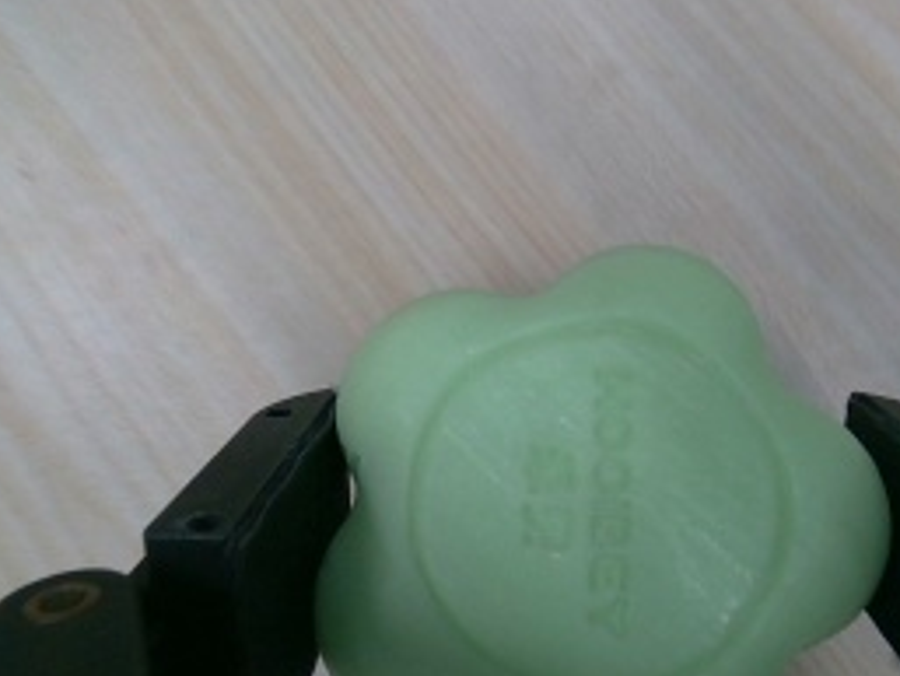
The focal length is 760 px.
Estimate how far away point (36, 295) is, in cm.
13.0
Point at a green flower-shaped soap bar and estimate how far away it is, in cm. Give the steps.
Location: (614, 537)
Edge pixels: (358, 494), (883, 552)
Span in the image = √((883 - 358)² + (552 - 494)²) = 528 px
Physical span ≈ 5.3 cm
Depth = focal length · physical span / span in the image = 760 · 5.3 / 528 = 7.6 cm
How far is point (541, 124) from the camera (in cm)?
13.2
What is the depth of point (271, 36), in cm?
13.2
